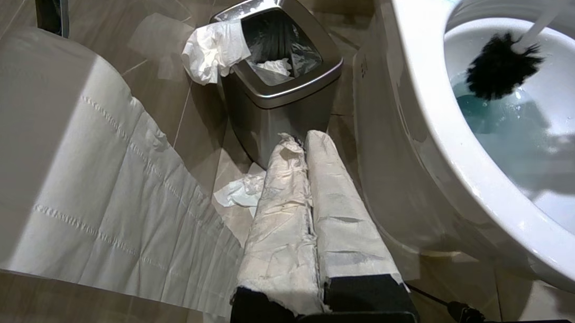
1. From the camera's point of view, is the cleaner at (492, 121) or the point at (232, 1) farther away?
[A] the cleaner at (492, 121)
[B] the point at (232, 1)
B
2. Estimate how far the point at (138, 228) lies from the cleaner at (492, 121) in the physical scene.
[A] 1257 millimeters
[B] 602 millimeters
B
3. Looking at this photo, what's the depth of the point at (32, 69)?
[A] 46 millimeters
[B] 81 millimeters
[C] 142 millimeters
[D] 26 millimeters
C
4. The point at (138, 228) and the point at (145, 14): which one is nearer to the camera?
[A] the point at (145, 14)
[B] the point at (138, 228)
B
